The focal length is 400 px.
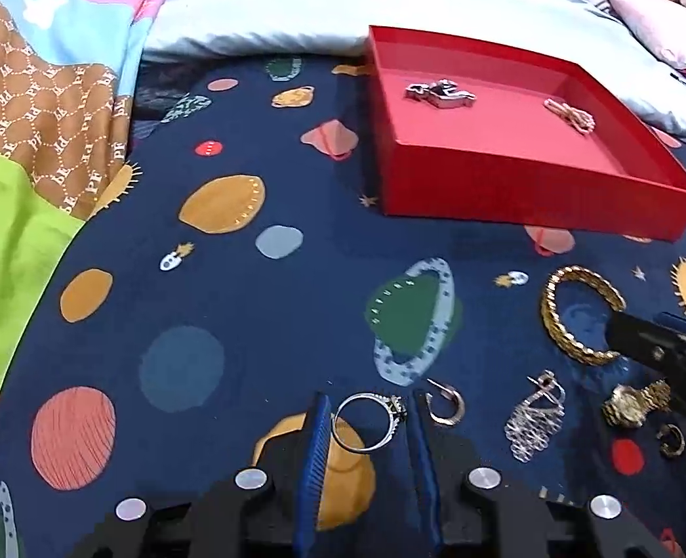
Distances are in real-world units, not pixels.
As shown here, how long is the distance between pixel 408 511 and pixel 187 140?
0.923 feet

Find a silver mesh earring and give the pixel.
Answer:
(537, 423)

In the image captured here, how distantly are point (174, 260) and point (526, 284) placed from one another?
0.189 metres

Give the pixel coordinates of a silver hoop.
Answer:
(445, 403)

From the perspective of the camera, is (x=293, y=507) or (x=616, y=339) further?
(x=616, y=339)

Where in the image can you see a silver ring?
[366, 429]

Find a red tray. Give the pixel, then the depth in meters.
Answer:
[498,199], 0.215 meters

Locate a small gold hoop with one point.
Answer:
(671, 439)

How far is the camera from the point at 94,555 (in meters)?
0.047

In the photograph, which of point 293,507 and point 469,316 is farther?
point 469,316

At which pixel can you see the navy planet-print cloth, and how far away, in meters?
(235, 331), 0.176 meters

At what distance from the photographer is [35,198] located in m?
0.239

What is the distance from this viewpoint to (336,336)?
178mm

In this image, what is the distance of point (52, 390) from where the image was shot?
148 millimetres

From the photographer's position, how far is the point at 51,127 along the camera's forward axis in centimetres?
26.0

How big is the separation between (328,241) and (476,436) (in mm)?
122

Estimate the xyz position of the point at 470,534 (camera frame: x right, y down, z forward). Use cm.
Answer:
(2.2, 4.6, 5.9)

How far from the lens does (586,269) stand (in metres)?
0.213

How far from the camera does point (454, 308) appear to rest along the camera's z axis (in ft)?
0.625

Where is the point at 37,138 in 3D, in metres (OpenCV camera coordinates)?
(-0.246, -0.115, 0.240)

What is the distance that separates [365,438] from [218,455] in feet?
0.191

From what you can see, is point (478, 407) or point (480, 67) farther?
point (480, 67)

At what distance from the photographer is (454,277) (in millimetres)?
203
